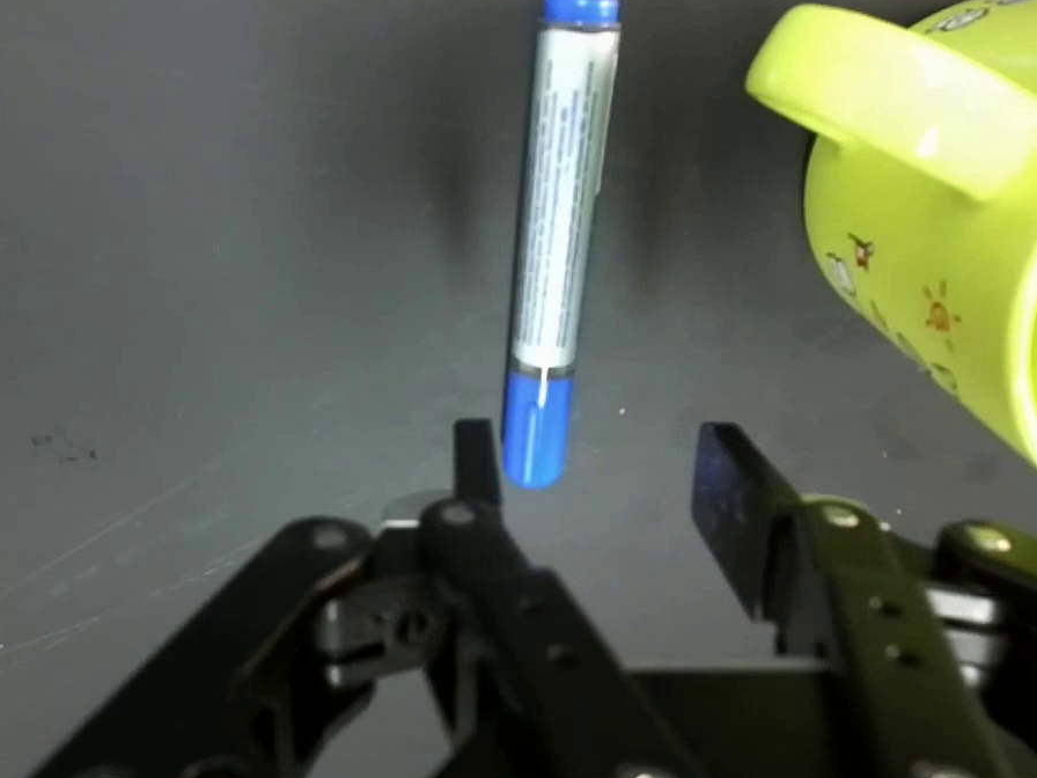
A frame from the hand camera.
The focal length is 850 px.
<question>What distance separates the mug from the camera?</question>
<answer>about 13.6 cm</answer>
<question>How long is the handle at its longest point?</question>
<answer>about 5.0 cm</answer>
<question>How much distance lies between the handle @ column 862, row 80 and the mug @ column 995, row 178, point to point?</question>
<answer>about 2.7 cm</answer>
